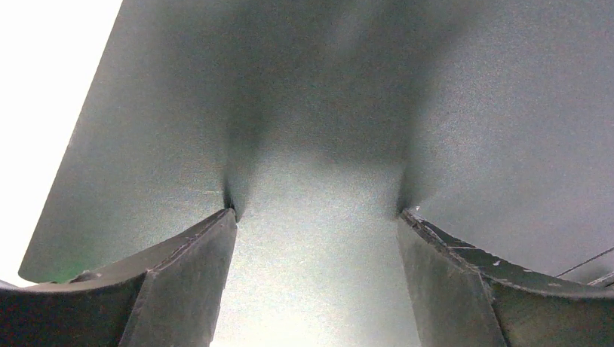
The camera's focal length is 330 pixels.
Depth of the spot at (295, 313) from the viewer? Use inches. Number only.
7.9

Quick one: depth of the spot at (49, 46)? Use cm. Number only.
10.7

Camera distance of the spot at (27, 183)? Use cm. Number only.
14.2

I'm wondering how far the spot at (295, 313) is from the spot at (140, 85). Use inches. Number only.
6.1

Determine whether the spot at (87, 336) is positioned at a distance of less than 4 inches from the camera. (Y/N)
Y

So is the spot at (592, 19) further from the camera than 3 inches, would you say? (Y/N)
Y

